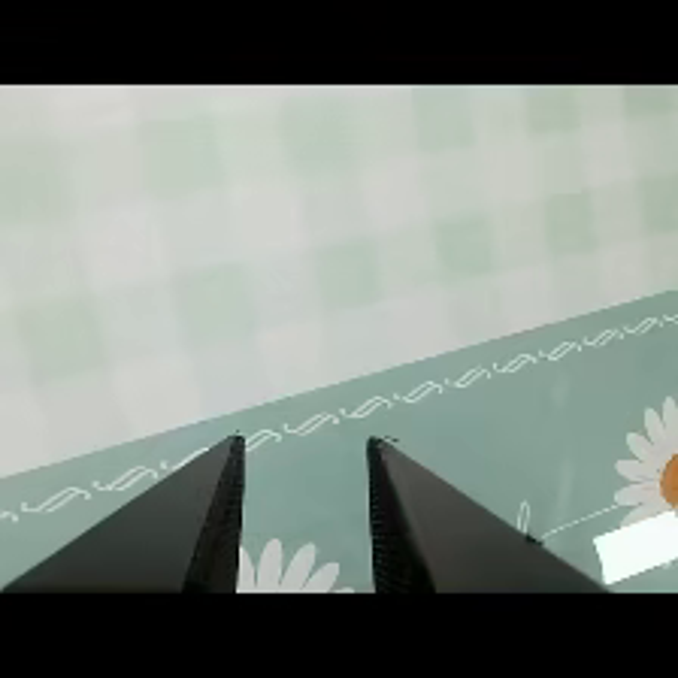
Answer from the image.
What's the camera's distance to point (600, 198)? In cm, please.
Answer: It's 46.3 centimeters away.
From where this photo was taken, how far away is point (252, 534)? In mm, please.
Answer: Looks like 393 millimeters.
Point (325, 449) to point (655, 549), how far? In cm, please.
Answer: Around 25.9 centimeters.
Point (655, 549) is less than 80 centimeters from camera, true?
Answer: Yep.
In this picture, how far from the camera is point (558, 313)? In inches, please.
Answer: Its depth is about 18.0 inches.
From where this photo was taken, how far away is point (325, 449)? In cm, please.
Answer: It's 40.6 centimeters away.
